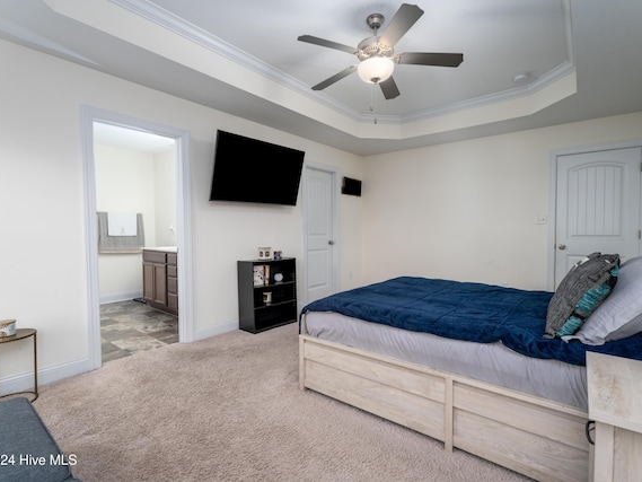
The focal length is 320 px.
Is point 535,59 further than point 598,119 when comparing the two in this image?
No

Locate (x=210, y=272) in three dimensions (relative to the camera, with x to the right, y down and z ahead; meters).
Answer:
(-1.20, 0.34, 3.60)

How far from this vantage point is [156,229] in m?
6.03

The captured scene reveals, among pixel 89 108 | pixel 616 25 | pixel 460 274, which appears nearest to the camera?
pixel 616 25

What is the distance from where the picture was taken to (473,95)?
12.0 ft

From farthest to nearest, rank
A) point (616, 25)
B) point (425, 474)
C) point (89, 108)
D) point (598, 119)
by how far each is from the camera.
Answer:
point (598, 119) → point (89, 108) → point (616, 25) → point (425, 474)

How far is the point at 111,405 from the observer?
2.21 meters

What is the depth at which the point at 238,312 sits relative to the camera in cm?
385

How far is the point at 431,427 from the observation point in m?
1.76

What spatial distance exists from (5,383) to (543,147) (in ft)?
18.3

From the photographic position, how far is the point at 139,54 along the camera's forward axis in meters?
2.47

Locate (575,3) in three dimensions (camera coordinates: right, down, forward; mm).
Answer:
(1446, -1342, 1770)

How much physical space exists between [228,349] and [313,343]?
1.26m

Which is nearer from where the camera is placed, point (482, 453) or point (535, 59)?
point (482, 453)

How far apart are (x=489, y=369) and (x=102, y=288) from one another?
5711 millimetres

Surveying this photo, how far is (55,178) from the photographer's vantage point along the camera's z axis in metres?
2.57

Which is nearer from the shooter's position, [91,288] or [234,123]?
[91,288]

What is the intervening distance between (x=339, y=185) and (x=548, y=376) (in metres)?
4.02

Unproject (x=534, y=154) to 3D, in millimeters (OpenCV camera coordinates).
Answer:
(2664, -1084, 3921)

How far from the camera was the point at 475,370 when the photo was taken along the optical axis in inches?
63.9

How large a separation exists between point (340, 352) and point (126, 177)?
5242 millimetres

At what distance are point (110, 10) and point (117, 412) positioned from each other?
2630 mm

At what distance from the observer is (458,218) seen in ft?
14.9
